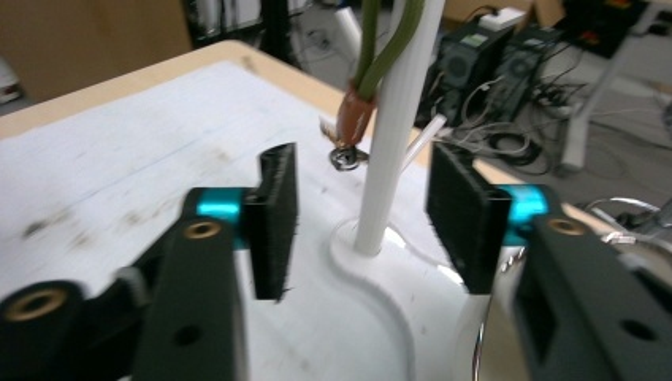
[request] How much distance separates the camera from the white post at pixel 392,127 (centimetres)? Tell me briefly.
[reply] The range from the camera to the white post at pixel 392,127 is 18.0 cm.
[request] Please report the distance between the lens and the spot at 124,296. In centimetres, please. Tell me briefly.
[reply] Measured from the camera, the spot at 124,296 is 6.6 cm away.
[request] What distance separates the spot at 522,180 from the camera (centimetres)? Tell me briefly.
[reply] Measured from the camera, the spot at 522,180 is 134.5 cm away.
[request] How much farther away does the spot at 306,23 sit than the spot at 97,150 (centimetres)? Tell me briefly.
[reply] The extra depth of the spot at 306,23 over the spot at 97,150 is 205.6 cm.
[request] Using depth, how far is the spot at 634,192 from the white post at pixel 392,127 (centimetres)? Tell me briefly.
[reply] The distance from the spot at 634,192 to the white post at pixel 392,127 is 161.7 cm.
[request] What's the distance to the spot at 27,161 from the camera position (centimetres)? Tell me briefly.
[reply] Measured from the camera, the spot at 27,161 is 32.7 cm away.
